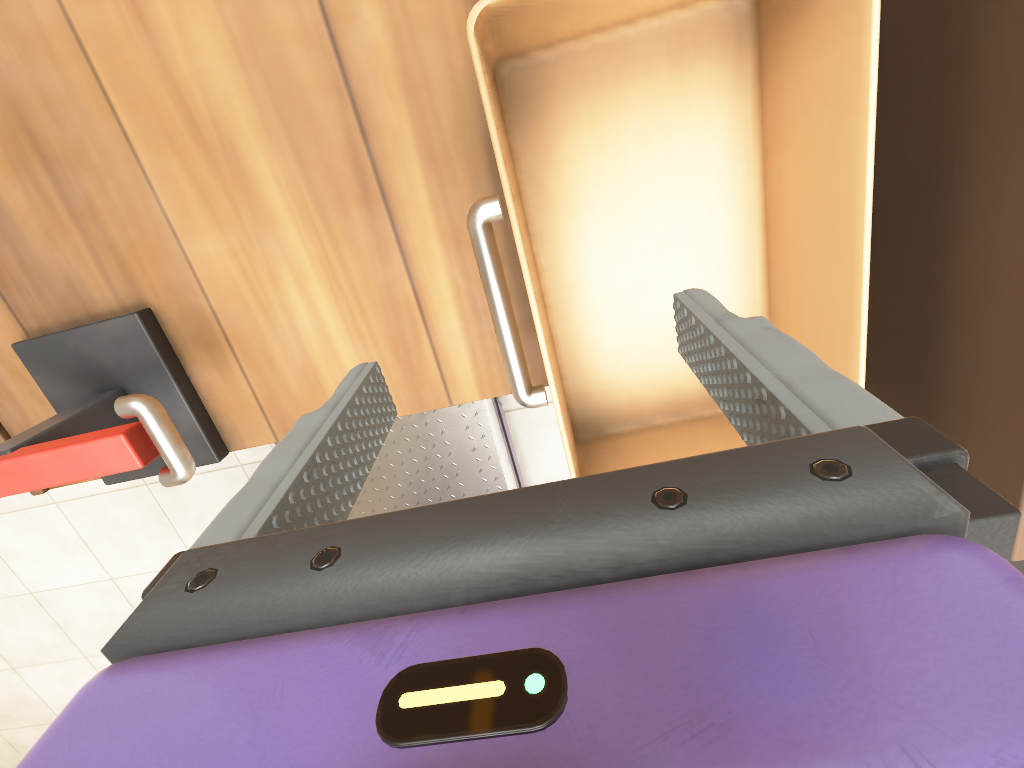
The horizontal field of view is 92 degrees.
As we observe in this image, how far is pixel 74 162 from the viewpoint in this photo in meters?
0.303

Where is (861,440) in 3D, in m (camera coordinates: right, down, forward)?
(0.048, 0.008, 0.068)

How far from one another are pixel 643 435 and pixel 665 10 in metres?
0.238

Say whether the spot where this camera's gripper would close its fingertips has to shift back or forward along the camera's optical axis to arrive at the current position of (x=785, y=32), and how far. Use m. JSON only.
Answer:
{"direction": "forward", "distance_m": 0.038}

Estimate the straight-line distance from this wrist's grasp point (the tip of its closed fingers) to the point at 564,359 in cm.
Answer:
14.4

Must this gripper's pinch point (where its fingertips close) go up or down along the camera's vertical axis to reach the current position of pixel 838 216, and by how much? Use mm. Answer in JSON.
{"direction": "up", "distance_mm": 62}

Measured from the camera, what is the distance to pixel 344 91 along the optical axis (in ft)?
0.926

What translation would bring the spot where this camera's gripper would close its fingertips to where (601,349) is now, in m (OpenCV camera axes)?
(0.053, -0.012, 0.137)

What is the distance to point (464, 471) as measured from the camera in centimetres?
111.1

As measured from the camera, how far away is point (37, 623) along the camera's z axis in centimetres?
164.3

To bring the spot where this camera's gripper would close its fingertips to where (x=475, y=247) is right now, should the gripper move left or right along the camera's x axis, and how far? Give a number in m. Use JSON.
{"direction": "left", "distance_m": 0.023}

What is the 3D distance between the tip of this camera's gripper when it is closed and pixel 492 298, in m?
0.068

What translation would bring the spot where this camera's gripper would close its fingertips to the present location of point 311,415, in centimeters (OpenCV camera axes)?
(-6.7, 2.0, -3.3)

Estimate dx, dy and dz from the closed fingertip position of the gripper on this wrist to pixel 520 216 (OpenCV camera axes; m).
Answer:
(-0.001, -0.069, 0.048)

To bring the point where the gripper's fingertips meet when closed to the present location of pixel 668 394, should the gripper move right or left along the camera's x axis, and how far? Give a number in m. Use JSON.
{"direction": "right", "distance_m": 0.100}

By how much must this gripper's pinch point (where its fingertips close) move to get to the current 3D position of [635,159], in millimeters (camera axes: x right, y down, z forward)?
(64, -116, 91)

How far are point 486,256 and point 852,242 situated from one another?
0.517 ft

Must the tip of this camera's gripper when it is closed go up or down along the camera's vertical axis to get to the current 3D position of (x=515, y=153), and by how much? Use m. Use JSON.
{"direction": "up", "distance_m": 0.119}

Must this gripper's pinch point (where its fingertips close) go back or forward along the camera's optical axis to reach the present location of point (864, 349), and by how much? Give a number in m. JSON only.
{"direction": "forward", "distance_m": 0.031}
